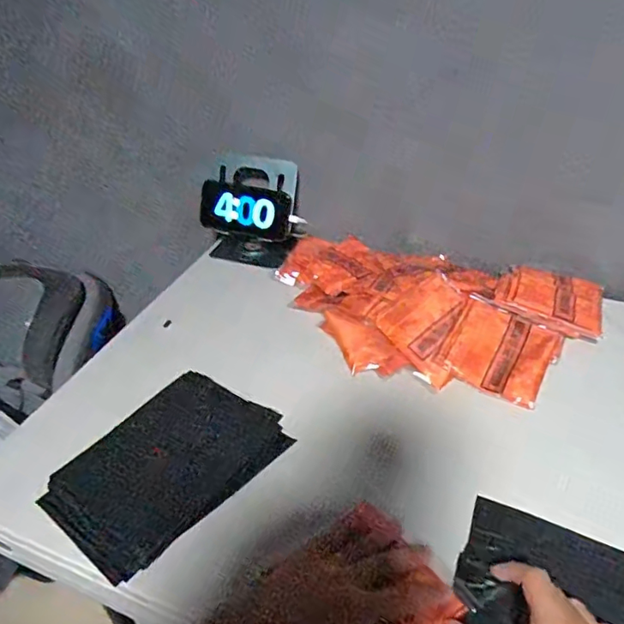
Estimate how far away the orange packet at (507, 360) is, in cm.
65.1
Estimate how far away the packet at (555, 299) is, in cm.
71.3
